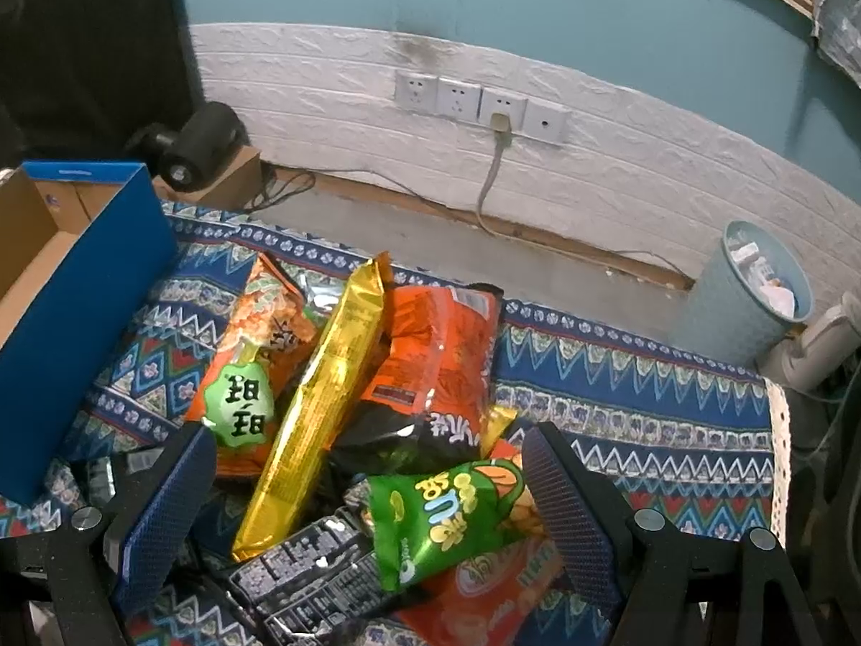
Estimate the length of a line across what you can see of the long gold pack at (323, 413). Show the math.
Real size ≈ 3.6 cm
Opposite edges: (291, 398), (344, 423)
Size in pixels = √((344 - 291)² + (423 - 398)²) = 59 px
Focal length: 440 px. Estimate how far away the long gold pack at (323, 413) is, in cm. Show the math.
Depth = focal length × real size / size in pixels = 440 × 3.6 / 59 = 26.8 cm
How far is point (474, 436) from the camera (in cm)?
26.0
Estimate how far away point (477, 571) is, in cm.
23.5
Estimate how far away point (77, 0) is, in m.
0.511
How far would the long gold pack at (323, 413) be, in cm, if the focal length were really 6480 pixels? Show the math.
Depth = focal length × real size / size in pixels = 6480 × 3.6 / 59 = 395.4 cm
